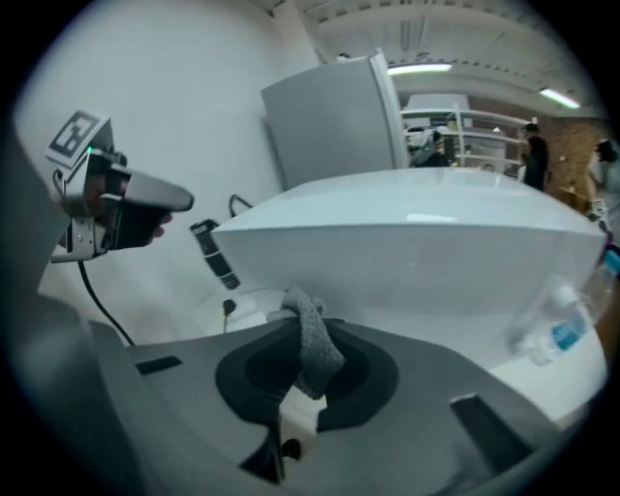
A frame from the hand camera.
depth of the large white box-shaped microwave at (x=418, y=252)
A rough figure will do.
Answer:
~9 cm
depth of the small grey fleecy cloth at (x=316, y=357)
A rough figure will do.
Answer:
~8 cm
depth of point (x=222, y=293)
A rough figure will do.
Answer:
~46 cm
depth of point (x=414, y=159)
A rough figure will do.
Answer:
~102 cm
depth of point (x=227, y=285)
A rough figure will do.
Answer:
~45 cm
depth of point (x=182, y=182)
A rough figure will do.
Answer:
~37 cm
